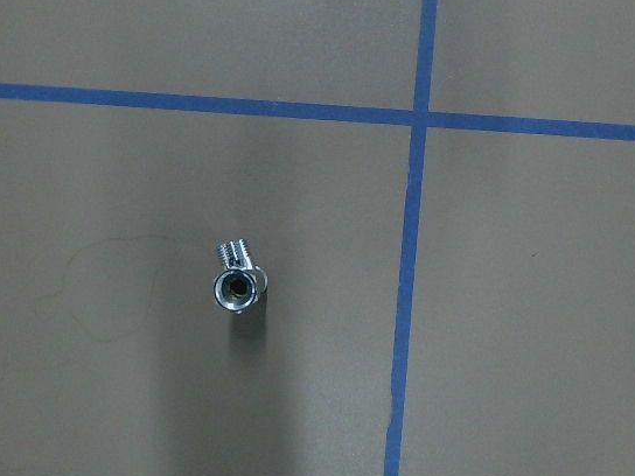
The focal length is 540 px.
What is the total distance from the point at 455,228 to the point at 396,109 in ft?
0.288

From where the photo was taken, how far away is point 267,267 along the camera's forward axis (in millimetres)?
363

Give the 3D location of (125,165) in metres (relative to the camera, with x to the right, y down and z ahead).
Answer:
(-0.128, -0.049, 0.367)

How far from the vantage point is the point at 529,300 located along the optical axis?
355 mm

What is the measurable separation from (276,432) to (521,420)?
165 mm

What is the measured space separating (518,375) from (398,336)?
0.084 meters

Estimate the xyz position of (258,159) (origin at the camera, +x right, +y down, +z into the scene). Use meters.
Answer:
(-0.039, -0.052, 0.362)

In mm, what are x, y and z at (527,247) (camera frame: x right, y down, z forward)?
(139, 7, 354)

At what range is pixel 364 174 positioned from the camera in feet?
1.177

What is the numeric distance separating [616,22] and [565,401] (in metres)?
0.252

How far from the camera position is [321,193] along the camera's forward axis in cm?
36.0

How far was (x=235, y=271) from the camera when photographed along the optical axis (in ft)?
1.015

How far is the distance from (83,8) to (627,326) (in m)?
0.418

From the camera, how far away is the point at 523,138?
353 mm

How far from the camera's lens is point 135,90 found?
366 mm

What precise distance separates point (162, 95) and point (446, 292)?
23.0cm

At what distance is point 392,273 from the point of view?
0.359 m

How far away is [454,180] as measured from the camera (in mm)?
356
